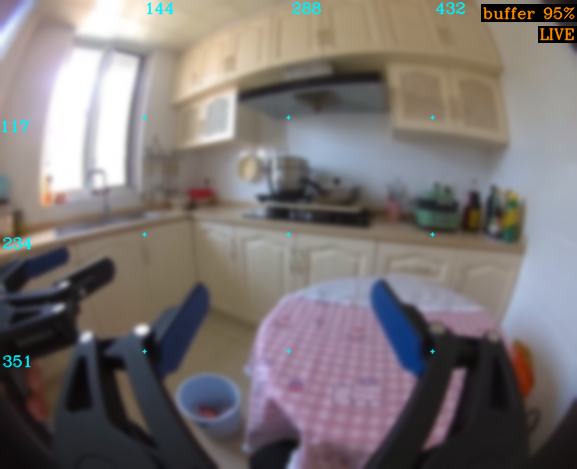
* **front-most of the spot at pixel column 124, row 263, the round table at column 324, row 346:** the round table at column 324, row 346
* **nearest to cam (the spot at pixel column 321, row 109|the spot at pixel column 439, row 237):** the spot at pixel column 439, row 237
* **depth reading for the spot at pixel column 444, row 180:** 48.5 in
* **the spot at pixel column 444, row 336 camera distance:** 2.5 in
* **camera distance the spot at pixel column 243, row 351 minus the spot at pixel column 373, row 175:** -9.8 in
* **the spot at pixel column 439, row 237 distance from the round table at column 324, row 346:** 30.8 in
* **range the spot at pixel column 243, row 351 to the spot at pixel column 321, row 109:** 64.8 in
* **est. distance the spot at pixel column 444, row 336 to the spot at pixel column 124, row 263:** 55.3 in
